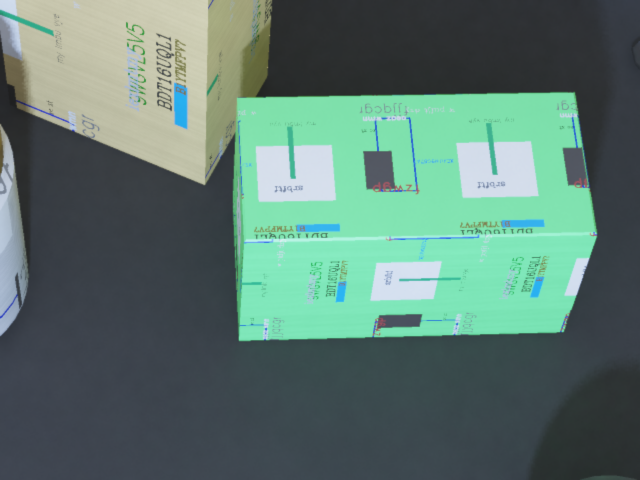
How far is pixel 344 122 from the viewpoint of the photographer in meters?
0.75

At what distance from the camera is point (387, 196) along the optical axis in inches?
28.81

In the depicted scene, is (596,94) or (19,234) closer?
(19,234)

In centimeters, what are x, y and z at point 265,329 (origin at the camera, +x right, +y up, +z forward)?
(-2.2, -3.5, 77.7)

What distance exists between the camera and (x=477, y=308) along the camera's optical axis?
77.2cm

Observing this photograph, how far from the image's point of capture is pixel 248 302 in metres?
0.76

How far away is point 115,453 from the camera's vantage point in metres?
0.76

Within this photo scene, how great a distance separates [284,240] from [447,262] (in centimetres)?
6.5

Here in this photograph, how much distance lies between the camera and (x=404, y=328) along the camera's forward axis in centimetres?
78.3

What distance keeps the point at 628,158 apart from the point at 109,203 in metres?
0.22

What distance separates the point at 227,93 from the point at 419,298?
0.383ft

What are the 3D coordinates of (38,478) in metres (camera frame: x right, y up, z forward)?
(-0.107, -0.091, 0.748)

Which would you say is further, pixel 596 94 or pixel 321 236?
pixel 596 94

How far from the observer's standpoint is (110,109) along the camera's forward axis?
2.637 ft

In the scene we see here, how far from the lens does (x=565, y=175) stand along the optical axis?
741 millimetres

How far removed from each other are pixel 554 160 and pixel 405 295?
0.08 meters

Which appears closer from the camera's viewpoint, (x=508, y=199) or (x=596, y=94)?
(x=508, y=199)

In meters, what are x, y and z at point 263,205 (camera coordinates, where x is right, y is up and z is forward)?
(-0.021, 0.013, 0.726)

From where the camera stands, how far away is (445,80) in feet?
2.81

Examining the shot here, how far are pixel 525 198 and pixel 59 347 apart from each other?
0.19 m

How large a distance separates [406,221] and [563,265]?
66mm
